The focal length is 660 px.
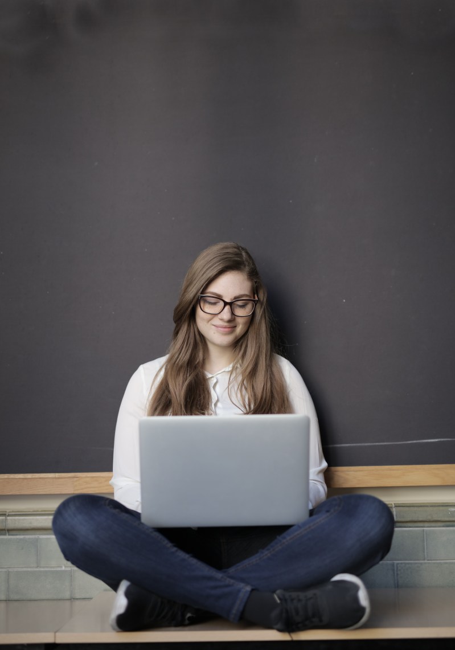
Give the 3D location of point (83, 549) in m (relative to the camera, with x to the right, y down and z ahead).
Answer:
(-0.35, 0.55, 1.60)

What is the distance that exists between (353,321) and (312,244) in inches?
12.5

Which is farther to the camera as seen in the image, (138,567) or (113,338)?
(113,338)

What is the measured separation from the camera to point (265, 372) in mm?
2148

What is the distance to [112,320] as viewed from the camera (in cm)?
240

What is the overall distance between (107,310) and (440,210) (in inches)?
50.1

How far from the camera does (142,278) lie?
241 cm

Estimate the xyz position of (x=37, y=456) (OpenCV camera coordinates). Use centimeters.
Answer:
(-68, 47, 235)

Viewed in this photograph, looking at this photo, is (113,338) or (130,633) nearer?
(130,633)

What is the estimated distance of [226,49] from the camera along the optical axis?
246cm

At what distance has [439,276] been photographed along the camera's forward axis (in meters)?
2.39

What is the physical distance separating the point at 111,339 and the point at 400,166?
124cm

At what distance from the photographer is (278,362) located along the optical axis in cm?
222

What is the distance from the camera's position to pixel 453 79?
8.03ft

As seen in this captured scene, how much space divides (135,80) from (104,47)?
0.17m

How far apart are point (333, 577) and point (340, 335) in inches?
38.3

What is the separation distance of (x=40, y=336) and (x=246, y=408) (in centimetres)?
83

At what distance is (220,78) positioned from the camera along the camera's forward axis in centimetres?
246

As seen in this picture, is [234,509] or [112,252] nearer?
[234,509]

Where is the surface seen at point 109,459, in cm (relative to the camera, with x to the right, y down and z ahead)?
(-42, 48, 234)

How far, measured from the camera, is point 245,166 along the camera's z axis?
243cm
